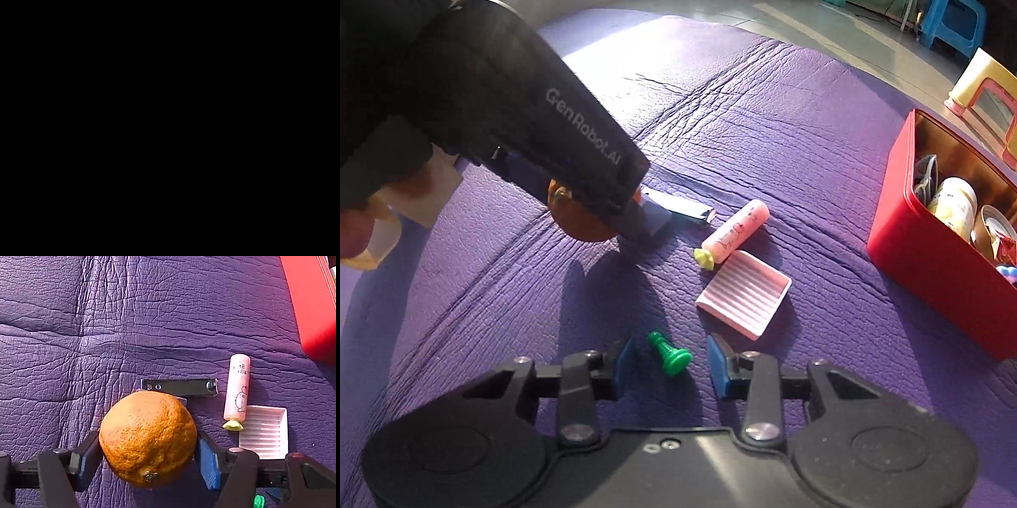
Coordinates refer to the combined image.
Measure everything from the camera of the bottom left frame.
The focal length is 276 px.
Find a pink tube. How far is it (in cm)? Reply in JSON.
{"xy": [237, 391], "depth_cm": 20.1}
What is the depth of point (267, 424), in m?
0.205
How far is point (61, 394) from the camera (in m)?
0.192
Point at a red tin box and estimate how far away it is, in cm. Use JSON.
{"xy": [298, 291], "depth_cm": 25.8}
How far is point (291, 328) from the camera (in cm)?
25.7
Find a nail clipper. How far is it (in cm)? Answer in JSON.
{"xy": [178, 386], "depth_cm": 20.3}
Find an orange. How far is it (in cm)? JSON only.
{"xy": [146, 439], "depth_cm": 12.3}
